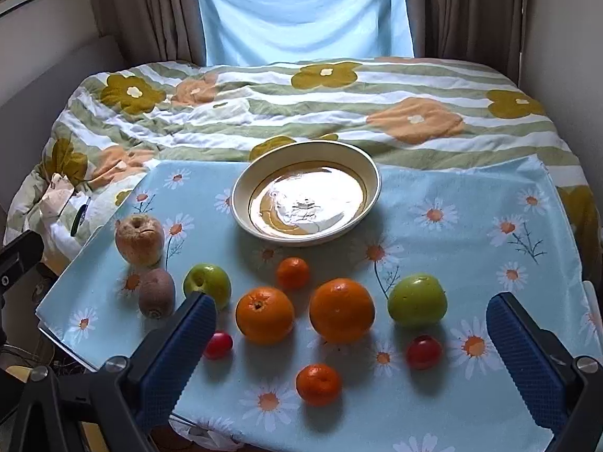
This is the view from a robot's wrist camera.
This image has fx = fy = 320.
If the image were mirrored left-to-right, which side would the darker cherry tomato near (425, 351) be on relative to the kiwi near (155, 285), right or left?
left
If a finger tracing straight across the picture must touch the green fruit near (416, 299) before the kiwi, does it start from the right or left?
right
